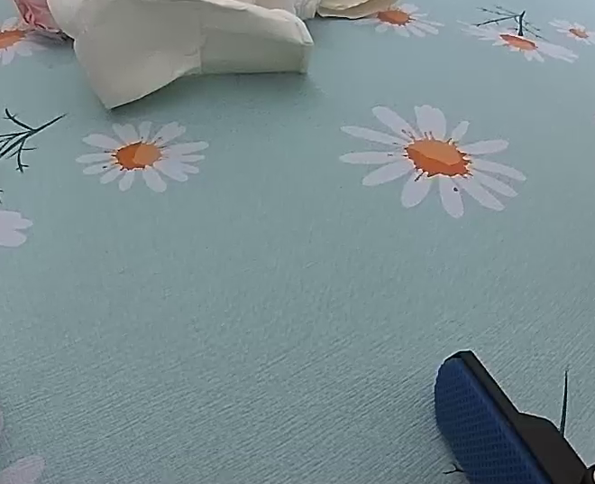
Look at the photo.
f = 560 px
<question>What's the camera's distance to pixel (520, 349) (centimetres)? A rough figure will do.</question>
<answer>Pixel (520, 349) sits about 14 centimetres away.</answer>
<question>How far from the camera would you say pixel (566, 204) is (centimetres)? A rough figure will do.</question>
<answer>The depth is 18 centimetres.</answer>
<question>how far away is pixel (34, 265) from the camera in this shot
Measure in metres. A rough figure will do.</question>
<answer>It's 0.14 metres away.</answer>
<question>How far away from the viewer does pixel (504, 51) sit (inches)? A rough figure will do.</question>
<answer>Depth: 11 inches.</answer>
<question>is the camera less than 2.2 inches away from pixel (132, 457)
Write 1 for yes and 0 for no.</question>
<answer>0</answer>
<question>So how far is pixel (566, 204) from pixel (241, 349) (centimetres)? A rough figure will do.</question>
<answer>Around 13 centimetres.</answer>
